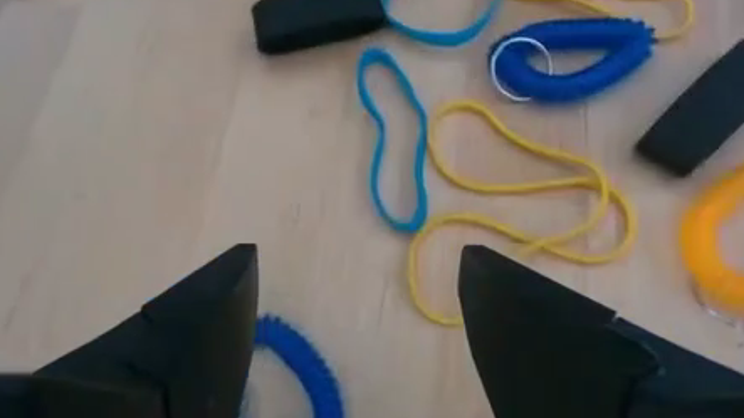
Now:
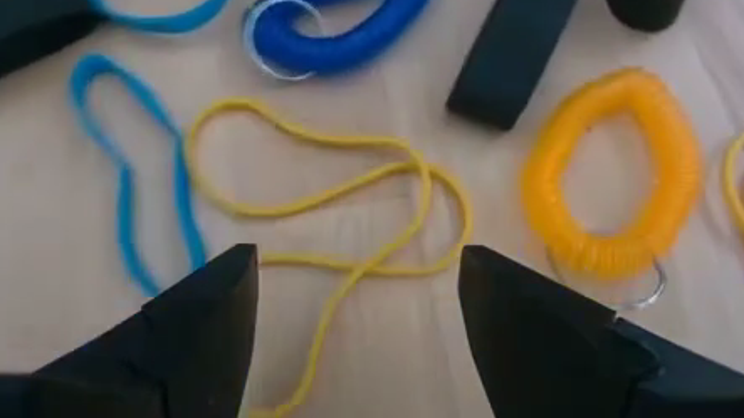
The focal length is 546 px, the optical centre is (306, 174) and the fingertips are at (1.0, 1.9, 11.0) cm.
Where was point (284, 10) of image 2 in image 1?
[523, 48]
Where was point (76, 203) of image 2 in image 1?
[343, 145]
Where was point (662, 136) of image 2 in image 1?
out of view
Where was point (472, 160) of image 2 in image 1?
[646, 192]
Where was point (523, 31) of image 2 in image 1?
[715, 106]
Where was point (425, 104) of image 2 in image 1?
[618, 142]
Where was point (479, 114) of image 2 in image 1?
[661, 160]
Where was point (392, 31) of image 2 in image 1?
[604, 81]
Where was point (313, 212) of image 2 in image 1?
[509, 196]
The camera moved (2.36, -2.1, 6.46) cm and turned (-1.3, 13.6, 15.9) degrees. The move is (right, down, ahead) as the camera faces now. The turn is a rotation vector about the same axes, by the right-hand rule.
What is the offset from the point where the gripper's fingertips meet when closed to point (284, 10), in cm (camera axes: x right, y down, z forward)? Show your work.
Match in image 1: (523, 48)
Lens distortion: small
With the camera's turn undone = (523, 48) rotated by (1.3, -13.6, -15.9) degrees = (344, 7)
Parallax in x = 344 - 284 = 60 px
Pixels from centre = 344 - 306 = 38 px
Depth = (focal length * move right - pixels from centre * move ahead) / parallax = (546 * 2.36 - 38 * 6.46) / 60 = (1288.56 - 245.48) / 60 = 1043.08 / 60 = 17.4 cm
Right of the camera = (x - centre x) * depth / focal length = (284 - 306) * 17.4 / 546 = -0.7 cm
Down from the camera = (y - centre y) * depth / focal length = (10 - 174) * 17.4 / 546 = -5.2 cm
From the fingertips = (right, down, depth) - fingertips = (-0.7, -5.2, 17.4) - (1.0, 1.9, 11.0) = (-1.7, -7.1, 6.4) cm
If I closed now, would that point be between the fingertips? no
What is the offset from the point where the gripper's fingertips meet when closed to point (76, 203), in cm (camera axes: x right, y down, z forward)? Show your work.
Match in image 1: (343, 145)
Lens distortion: small
With the camera's turn undone = (343, 145) rotated by (1.3, -13.6, -15.9) degrees = (203, 141)
Parallax in x = 203 - 76 = 127 px
Pixels from centre = 203 - 306 = -103 px
Depth = (focal length * move right - pixels from centre * move ahead) / parallax = (546 * 2.36 - (-103) * 6.46) / 127 = (1288.56 - (-665.38)) / 127 = 1953.94 / 127 = 15.4 cm
Right of the camera = (x - centre x) * depth / focal length = (76 - 306) * 15.4 / 546 = -6.5 cm
Down from the camera = (y - centre y) * depth / focal length = (203 - 174) * 15.4 / 546 = 0.8 cm
From the fingertips = (right, down, depth) - fingertips = (-6.5, 0.8, 15.4) - (1.0, 1.9, 11.0) = (-7.5, -1.1, 4.4) cm
If I closed now, would that point be between the fingertips? no
